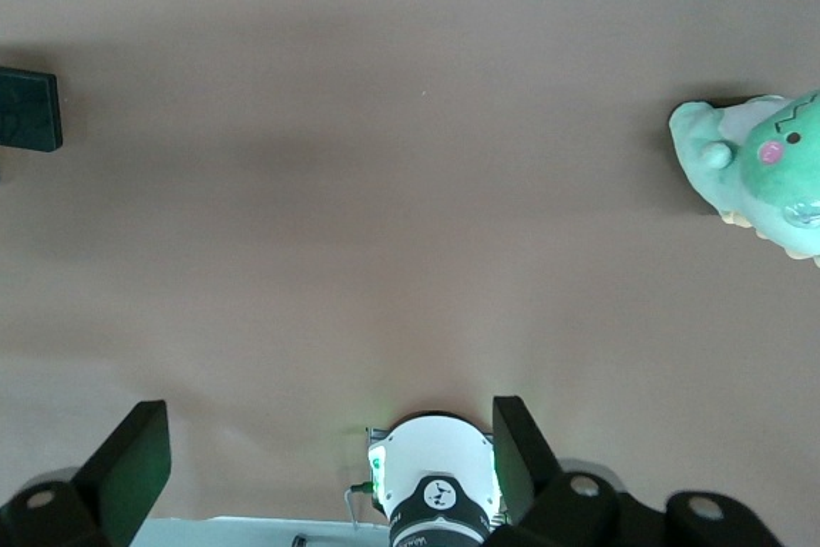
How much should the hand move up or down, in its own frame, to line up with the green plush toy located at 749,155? 0.069 metres up.
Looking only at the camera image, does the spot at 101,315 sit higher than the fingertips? Yes.
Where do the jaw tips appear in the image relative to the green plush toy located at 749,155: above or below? Below.
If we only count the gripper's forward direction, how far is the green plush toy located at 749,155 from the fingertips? 0.267 metres.
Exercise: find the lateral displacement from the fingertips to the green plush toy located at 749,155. 0.310 metres to the right.
